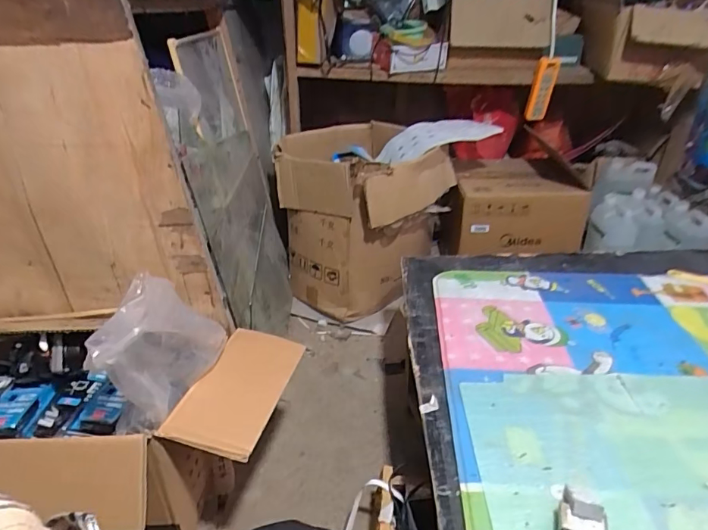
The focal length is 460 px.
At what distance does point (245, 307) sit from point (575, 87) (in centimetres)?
128.0

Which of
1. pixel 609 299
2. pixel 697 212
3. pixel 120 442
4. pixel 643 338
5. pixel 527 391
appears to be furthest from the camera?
pixel 697 212

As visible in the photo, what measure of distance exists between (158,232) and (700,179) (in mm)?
1586

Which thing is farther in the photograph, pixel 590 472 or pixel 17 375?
pixel 17 375

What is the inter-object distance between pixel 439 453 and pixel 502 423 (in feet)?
0.339

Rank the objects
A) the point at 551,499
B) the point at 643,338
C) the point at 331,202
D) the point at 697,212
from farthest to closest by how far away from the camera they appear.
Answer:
the point at 697,212 > the point at 331,202 > the point at 643,338 > the point at 551,499

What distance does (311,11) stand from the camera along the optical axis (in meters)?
1.301

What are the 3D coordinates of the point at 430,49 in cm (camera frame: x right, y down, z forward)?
(23.8, -66.8, 142.1)

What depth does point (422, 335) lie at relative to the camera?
0.833 meters

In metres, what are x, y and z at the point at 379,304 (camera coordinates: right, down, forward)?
(0.074, 0.116, 1.343)

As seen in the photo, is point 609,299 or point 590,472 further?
point 609,299

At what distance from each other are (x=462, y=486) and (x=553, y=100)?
1435 millimetres

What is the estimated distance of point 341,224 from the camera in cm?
117.8

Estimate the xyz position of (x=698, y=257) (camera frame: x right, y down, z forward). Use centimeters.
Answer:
(75.9, -1.8, 101.1)

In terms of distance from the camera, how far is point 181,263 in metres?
0.790

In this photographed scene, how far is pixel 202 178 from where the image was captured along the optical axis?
82.6 cm

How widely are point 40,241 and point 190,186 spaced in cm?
26.1

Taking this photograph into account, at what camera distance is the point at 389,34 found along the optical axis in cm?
136.1

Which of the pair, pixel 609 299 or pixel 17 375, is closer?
pixel 17 375

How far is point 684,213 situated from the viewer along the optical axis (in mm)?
1423

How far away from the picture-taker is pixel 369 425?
100.7 cm

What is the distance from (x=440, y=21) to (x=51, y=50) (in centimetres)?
123.4

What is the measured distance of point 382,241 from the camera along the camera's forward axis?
1.186 meters
